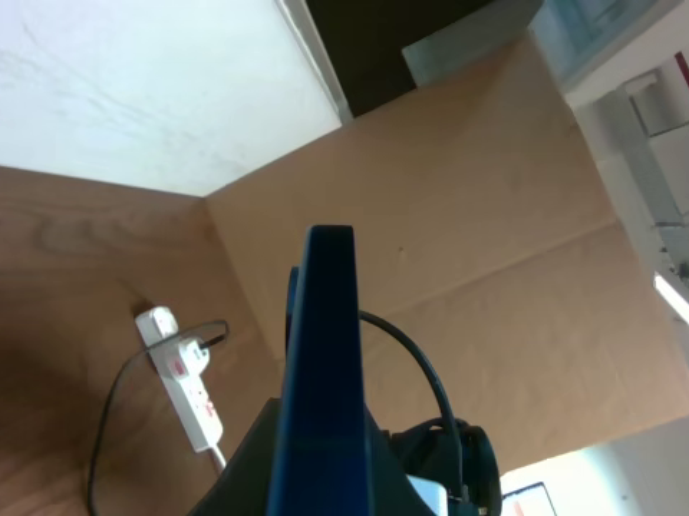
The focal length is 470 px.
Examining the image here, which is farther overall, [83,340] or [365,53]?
[365,53]

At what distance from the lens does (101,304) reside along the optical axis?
1.881 ft

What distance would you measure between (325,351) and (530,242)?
94.6cm

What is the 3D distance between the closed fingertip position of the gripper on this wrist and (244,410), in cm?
79.0

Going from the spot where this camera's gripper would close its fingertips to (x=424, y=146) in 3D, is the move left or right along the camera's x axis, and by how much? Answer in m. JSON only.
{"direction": "right", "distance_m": 0.167}

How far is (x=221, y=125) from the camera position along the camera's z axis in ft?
2.226

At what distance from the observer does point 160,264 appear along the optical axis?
757mm

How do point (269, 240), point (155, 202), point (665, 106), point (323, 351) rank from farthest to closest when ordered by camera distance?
point (665, 106), point (269, 240), point (155, 202), point (323, 351)

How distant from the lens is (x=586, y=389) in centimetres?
95.4

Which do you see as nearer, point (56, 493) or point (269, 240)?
point (56, 493)

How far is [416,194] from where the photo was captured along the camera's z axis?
3.186 ft

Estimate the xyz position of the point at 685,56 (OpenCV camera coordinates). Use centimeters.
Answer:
(182.8, -108.5, 258.0)

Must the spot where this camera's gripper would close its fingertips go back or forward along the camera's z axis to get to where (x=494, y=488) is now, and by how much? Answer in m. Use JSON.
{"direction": "forward", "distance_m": 0.198}

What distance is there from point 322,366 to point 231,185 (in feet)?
3.310

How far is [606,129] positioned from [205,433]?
3525mm

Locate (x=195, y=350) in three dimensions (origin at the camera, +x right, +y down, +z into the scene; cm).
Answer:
(-20.5, 12.7, 63.1)

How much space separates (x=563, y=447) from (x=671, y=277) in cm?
281.0

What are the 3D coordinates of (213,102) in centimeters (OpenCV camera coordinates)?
(-16.9, -20.0, 58.8)

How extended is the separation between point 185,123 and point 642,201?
137.66 inches

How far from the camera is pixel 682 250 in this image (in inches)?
116.87

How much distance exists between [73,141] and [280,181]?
20.52 inches

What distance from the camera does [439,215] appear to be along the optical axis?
38.10 inches

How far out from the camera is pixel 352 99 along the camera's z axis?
0.983 m

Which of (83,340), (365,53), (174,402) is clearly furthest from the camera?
(365,53)

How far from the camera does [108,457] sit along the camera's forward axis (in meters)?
0.481

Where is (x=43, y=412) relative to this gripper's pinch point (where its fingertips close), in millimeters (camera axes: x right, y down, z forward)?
(-282, 114, 333)

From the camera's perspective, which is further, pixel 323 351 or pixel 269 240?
pixel 269 240
